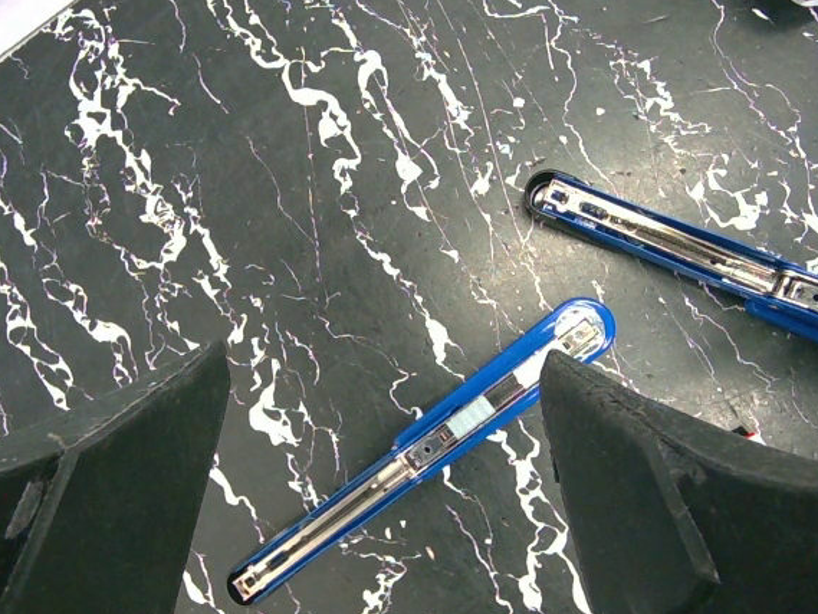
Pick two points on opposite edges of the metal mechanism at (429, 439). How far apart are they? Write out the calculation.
Real size ≈ 28.3 cm
Edges: (229, 586), (606, 311)
Size in pixels = √((606 - 229)² + (586 - 311)²) = 467 px
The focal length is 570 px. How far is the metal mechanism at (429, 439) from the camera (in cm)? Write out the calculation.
Distance = focal length × real size / size in pixels = 570 × 28.3 / 467 = 34.5 cm
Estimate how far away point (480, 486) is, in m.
0.35
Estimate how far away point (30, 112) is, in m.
0.43
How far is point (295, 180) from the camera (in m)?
0.38
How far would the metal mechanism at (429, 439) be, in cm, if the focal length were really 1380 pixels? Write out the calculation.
Distance = focal length × real size / size in pixels = 1380 × 28.3 / 467 = 83.6 cm
